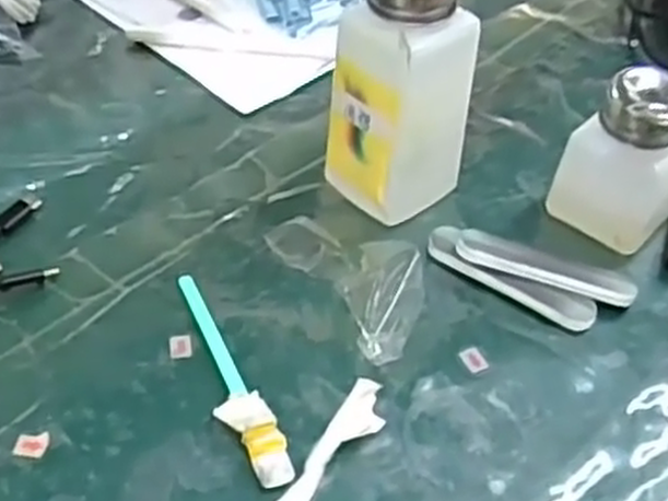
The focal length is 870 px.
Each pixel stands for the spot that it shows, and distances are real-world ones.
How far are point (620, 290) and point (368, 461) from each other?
0.149m

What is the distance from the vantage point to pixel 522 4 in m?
0.627

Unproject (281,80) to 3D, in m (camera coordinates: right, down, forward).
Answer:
(-0.032, -0.102, 0.532)

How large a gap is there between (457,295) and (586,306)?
0.059 meters

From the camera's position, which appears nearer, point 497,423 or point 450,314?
point 497,423

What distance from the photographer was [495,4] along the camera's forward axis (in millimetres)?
629

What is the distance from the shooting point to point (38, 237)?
1.411 feet

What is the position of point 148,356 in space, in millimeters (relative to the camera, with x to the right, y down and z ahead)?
(-82, 46, 382)

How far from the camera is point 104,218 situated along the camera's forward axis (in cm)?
44.3

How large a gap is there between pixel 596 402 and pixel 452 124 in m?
0.148

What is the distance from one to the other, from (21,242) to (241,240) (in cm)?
10.7

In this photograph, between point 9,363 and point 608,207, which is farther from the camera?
point 608,207

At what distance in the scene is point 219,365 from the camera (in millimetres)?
375

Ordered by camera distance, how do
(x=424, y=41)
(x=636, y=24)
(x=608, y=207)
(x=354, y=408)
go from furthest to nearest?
(x=636, y=24)
(x=608, y=207)
(x=424, y=41)
(x=354, y=408)

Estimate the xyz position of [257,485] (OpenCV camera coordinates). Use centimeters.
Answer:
(-3.0, 9.1, 33.7)

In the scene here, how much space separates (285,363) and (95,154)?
0.598 ft

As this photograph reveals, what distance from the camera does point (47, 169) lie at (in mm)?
474

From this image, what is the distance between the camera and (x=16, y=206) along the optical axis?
17.29 inches

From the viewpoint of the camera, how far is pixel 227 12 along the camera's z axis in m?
0.582

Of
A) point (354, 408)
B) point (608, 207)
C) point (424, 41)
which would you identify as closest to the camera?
point (354, 408)

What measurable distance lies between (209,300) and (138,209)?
2.91 inches

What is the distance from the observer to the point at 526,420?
0.365 m

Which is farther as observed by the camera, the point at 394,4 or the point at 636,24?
the point at 636,24
